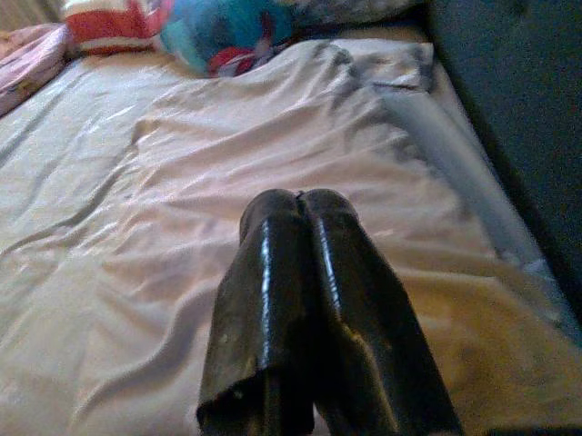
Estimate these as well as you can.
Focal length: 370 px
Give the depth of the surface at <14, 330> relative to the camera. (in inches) 17.4 inches
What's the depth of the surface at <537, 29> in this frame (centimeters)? 37.2 centimeters
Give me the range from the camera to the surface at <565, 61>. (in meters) 0.330 meters
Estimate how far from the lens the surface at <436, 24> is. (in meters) 0.723 meters
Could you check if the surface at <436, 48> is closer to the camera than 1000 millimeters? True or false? True
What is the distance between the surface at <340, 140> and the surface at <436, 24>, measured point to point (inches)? 20.0 inches
